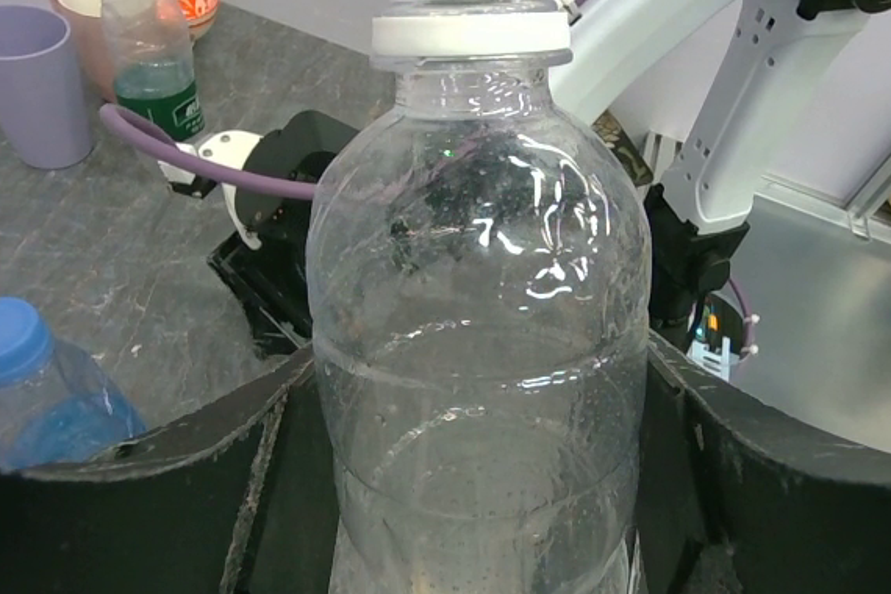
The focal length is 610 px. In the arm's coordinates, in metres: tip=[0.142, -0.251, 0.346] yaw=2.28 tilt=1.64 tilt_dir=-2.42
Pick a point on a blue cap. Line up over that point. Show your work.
Blue cap: at (17, 330)
Where the gripper would land: below the picture
Gap right in the picture ~ -0.173 m
Gap up in the picture ~ 0.056 m
Picture right, in the arm's axes = (cos(yaw), sin(yaw)) = (cos(2.28), sin(2.28)) = (-0.651, 0.759)
Picture up, in the arm's axes = (-sin(yaw), cos(yaw)) = (-0.759, -0.651)
Move = gap right * picture right + gap up * picture up = -0.173 * (-0.651, 0.759) + 0.056 * (-0.759, -0.651) = (0.070, -0.168) m
Target = tip + move = (0.142, -0.251) + (0.070, -0.168) = (0.212, -0.419) m
Distance to move = sqrt(0.070**2 + (-0.168)**2) = 0.182 m
Already lined up (within 0.02 m)? 0.182 >= 0.02, so no
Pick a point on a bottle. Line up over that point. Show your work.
Bottle: at (477, 255)
Where the gripper would land: below the picture
Gap right in the picture ~ -0.012 m
Gap up in the picture ~ -0.033 m (measured in the arm's xy plane; from this camera angle, the point appears above the landing spot)
Picture right, in the arm's axes = (cos(yaw), sin(yaw)) = (cos(2.28), sin(2.28)) = (-0.651, 0.759)
Picture up, in the arm's axes = (-sin(yaw), cos(yaw)) = (-0.759, -0.651)
Move = gap right * picture right + gap up * picture up = -0.012 * (-0.651, 0.759) + (-0.033) * (-0.759, -0.651) = (0.033, 0.012) m
Target = tip + move = (0.142, -0.251) + (0.033, 0.012) = (0.175, -0.239) m
Distance to move = sqrt(0.033**2 + 0.012**2) = 0.035 m
Already lined up (within 0.02 m)? 0.035 >= 0.02, so no
